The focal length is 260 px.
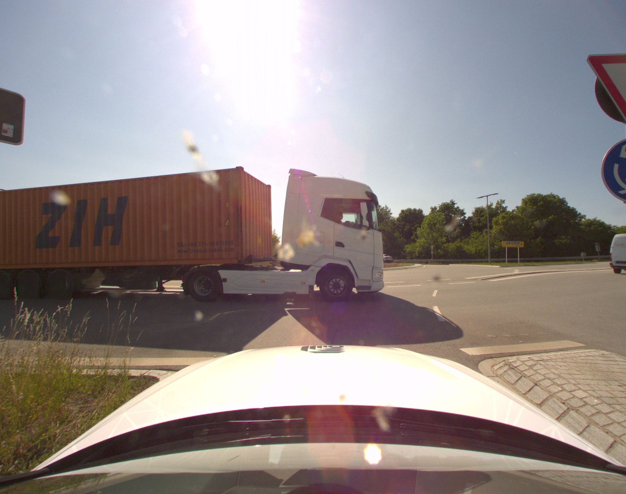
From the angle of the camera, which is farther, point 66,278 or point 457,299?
point 66,278

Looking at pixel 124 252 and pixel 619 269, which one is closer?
pixel 124 252

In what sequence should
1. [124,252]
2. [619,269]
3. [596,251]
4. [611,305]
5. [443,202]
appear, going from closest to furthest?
[611,305], [124,252], [619,269], [596,251], [443,202]

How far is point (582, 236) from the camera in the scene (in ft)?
146

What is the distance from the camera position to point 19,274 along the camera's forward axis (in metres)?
9.78

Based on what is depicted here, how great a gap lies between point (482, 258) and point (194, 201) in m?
44.5

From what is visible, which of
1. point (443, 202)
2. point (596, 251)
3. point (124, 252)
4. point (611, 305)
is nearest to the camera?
point (611, 305)

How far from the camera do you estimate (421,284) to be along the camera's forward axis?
1098 cm

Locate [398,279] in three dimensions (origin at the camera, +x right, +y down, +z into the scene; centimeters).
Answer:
(419, 159, 1284)

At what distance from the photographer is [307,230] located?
7.79 meters

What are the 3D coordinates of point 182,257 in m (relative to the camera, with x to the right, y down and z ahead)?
(-4.08, 0.34, 8.36)

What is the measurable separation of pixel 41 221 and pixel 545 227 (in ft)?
219

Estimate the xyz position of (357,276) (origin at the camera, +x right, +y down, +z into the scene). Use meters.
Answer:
(1.32, 0.86, 7.66)

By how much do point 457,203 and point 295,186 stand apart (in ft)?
219

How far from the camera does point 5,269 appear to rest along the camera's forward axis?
10002mm

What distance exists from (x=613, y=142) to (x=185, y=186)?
9011mm

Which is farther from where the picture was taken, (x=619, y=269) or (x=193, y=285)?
(x=619, y=269)

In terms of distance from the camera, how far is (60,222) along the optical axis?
9.41 metres

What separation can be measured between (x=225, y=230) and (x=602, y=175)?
7.77 meters

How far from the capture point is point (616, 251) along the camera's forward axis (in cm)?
1646

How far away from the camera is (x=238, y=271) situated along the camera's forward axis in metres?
7.98

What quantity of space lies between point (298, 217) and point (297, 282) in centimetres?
190

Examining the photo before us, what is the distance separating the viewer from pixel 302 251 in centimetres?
778
